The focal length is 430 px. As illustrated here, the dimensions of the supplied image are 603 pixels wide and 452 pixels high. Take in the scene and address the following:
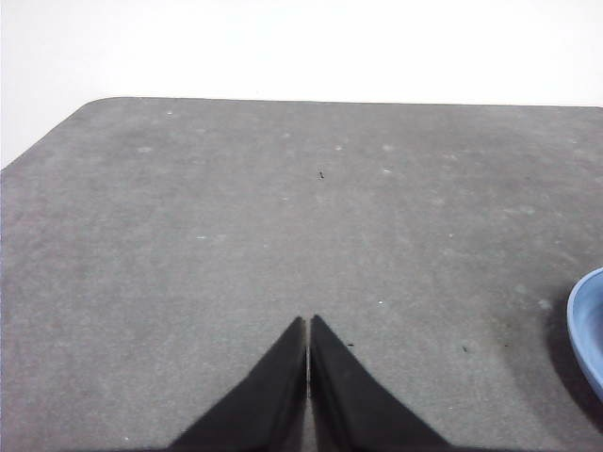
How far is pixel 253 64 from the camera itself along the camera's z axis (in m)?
0.67

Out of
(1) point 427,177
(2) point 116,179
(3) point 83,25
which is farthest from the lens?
(3) point 83,25

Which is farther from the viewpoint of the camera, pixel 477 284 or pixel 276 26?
pixel 276 26

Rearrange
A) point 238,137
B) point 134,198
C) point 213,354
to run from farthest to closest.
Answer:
point 238,137, point 134,198, point 213,354

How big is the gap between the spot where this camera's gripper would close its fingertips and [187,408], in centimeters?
14.5

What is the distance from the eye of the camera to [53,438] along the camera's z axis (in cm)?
21.6

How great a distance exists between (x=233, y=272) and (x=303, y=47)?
17.85 inches

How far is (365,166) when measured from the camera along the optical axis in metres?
0.51

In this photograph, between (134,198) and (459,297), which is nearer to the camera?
(459,297)

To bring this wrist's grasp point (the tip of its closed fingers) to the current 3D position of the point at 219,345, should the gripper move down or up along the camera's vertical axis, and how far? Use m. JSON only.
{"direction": "down", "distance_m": 0.045}

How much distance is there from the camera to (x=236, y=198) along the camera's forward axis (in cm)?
42.7

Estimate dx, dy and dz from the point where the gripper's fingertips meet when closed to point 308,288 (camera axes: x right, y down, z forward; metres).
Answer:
(-0.001, 0.017, 0.195)

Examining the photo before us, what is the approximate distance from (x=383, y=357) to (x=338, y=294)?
0.06 meters

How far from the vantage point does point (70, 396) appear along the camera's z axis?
23.6 centimetres

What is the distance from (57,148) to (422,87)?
0.54 metres

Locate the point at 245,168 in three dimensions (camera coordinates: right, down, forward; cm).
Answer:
(-7.2, -6.7, 48.7)

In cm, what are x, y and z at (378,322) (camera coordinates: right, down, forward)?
(4.7, 6.6, 29.1)

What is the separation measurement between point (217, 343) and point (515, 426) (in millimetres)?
177

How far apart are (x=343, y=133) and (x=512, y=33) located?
12.73 inches

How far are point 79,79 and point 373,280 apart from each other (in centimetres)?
58.5

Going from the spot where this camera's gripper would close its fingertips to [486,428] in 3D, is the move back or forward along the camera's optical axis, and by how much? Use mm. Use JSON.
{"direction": "forward", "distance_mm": 106}

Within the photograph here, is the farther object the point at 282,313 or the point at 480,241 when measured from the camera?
the point at 480,241

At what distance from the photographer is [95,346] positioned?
0.27 metres

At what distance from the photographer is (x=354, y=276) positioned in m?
0.33

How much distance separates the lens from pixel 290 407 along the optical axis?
0.09m

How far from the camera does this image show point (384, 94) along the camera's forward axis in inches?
27.71

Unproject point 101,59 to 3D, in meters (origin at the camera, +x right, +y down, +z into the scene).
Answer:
(-0.312, -0.251, 0.647)
